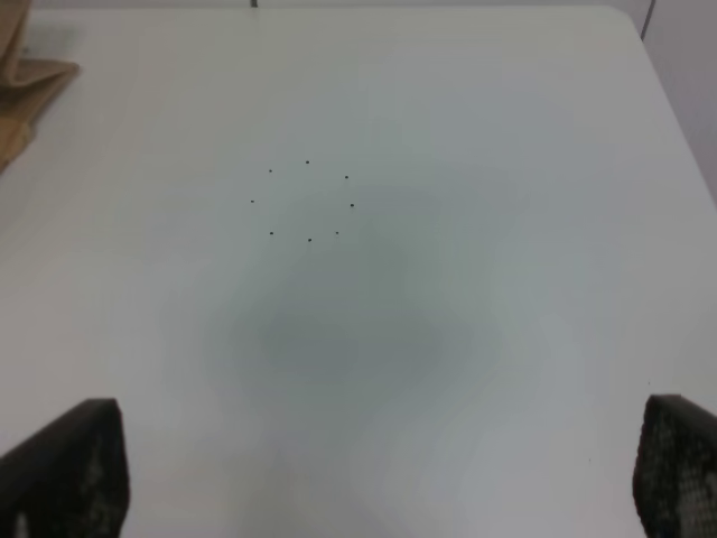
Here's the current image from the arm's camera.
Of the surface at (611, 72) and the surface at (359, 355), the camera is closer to the surface at (359, 355).
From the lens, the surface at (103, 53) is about 0.654 metres away.
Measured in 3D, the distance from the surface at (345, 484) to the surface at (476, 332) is 0.134 metres.
